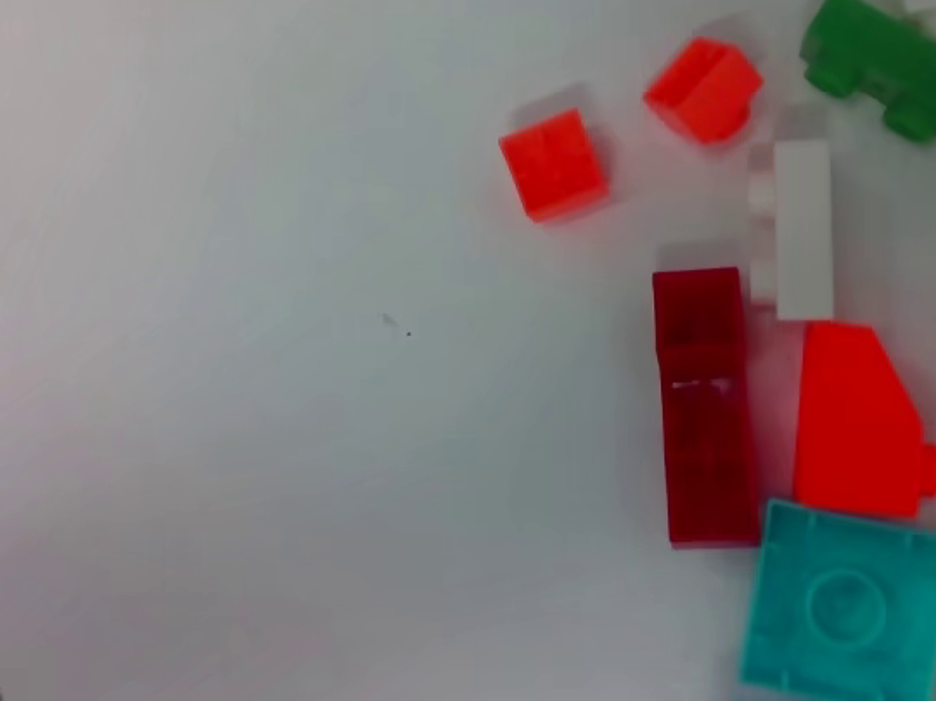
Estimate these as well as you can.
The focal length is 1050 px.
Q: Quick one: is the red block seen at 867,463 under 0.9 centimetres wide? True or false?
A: false
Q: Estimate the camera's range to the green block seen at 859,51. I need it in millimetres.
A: Estimated at 183 millimetres.
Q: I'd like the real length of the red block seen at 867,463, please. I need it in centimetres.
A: Looks like 2.9 centimetres.
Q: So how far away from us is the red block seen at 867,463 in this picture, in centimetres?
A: The depth is 17.8 centimetres.
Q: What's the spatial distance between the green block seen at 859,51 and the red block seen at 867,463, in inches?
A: ~2.8 inches
